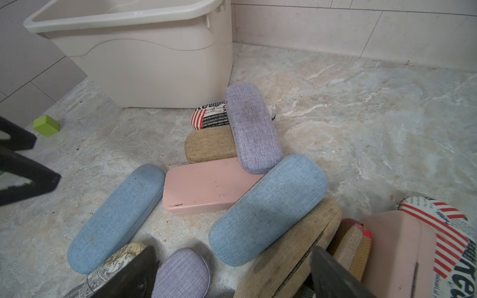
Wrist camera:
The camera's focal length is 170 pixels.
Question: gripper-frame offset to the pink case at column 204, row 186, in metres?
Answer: Shift 0.041 metres left, 0.059 metres down and 0.142 metres forward.

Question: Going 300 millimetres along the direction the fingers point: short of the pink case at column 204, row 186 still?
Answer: No

